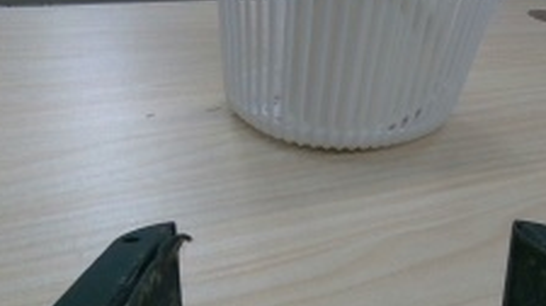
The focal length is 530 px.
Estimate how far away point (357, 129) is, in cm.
24.7
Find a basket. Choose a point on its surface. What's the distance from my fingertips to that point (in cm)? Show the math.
Where the fingertips would meet: pixel (348, 254), depth ≈ 11.4 cm
Basket: pixel (355, 6), depth ≈ 20.9 cm
Ahead = object depth − fingertip depth = 20.9 − 11.4 = 9.5 cm
Right of the fingertips ≈ 1.1 cm
Down from the fingertips ≈ -9.2 cm
Straight-line distance = √(ahead² + right² + down²) = √(9.5² + 1.1² + (-9.2)²) = 13.3 cm
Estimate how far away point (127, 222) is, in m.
0.20
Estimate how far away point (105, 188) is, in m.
0.22
